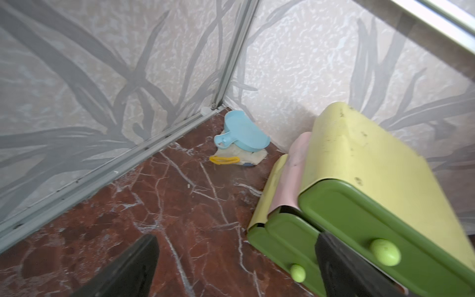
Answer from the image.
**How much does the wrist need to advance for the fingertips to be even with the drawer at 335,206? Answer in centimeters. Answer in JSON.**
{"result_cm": 8}

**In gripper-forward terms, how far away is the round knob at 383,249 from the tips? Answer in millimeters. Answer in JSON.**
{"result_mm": 48}

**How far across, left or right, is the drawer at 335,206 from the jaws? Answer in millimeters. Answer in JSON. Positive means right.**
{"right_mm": 111}

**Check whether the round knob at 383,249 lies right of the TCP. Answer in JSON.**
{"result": true}

